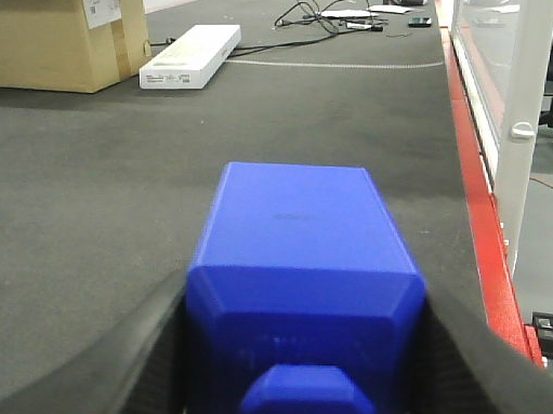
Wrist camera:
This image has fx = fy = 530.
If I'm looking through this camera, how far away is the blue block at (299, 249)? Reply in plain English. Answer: The blue block at (299, 249) is at a depth of 4.3 inches.
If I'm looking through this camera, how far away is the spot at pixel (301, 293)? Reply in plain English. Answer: The range from the camera to the spot at pixel (301, 293) is 3.8 inches.
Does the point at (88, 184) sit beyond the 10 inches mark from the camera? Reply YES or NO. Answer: YES.
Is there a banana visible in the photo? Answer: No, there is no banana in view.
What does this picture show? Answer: A glossy blue object is held up close to the camera above a dark grey surface, with boxes and cables in the background and a red strip along the right side.
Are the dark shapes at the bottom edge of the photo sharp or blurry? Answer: They are blurry and out of focus.
